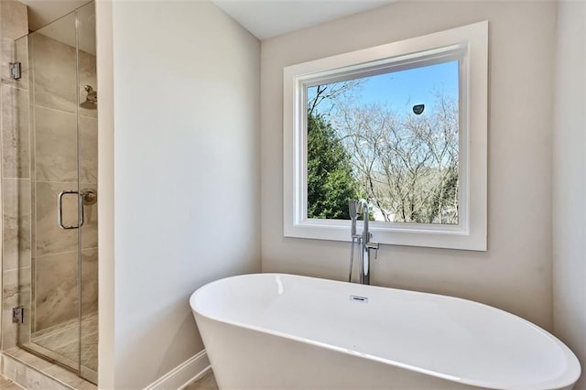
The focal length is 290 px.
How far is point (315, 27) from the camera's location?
230cm

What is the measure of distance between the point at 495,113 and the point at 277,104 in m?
1.54

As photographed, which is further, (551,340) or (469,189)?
(469,189)

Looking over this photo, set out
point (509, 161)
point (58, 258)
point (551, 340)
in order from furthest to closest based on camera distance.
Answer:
point (58, 258) → point (509, 161) → point (551, 340)

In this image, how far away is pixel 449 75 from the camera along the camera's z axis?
200 cm

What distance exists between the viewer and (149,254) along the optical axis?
1.61m

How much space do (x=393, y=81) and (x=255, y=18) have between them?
3.76 feet

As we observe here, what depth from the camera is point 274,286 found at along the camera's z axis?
2.08m

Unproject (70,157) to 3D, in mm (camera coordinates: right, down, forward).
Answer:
(-1459, -249, 1909)

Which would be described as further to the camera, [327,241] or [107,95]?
[327,241]

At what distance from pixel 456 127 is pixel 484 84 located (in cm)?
31

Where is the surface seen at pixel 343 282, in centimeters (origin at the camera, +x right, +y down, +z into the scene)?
(34, 59, 198)

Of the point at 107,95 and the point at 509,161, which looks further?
the point at 509,161

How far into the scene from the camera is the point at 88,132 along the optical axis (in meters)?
1.77

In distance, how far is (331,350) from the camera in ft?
3.86

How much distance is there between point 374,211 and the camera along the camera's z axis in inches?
88.2

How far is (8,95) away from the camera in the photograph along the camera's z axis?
6.23ft

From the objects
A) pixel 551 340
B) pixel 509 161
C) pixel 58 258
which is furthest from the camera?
pixel 58 258

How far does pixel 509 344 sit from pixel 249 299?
58.1 inches

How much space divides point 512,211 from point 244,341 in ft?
5.44

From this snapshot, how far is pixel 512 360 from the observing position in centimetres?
138

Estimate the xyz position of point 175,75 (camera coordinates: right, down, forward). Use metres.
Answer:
(-0.71, -0.72, 1.76)

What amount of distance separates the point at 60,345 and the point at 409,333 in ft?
7.19
